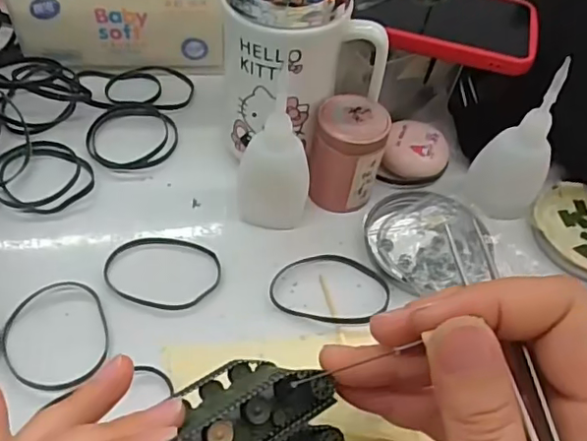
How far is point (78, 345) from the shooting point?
311 mm

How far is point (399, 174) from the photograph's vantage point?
400 mm

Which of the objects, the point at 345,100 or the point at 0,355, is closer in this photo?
the point at 0,355

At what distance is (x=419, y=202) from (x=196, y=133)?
0.17m

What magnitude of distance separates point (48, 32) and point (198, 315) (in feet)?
0.82

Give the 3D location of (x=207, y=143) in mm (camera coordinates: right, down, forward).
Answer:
(-62, -56, 420)

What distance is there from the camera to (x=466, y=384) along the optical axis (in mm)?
152

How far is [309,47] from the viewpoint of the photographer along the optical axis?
332 millimetres

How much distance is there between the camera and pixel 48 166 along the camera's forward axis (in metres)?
0.38

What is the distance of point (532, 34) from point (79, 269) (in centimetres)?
33.0

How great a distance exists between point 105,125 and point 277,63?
0.16 metres

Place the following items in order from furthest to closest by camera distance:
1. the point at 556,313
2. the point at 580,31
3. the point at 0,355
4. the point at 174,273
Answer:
the point at 580,31 → the point at 174,273 → the point at 0,355 → the point at 556,313

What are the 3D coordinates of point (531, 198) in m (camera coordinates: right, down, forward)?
(0.149, -0.014, 0.372)

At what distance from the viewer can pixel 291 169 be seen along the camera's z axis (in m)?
0.34

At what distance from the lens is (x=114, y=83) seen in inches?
17.47

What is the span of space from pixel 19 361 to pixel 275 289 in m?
0.15

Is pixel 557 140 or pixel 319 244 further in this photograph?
pixel 557 140

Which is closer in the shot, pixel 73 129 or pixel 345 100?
pixel 345 100

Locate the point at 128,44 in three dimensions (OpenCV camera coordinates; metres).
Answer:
(-0.127, -0.135, 0.440)

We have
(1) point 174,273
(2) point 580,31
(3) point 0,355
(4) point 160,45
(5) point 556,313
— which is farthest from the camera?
(4) point 160,45

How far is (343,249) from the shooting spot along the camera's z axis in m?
0.37

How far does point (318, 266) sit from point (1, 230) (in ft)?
0.65

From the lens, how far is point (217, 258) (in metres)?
0.35
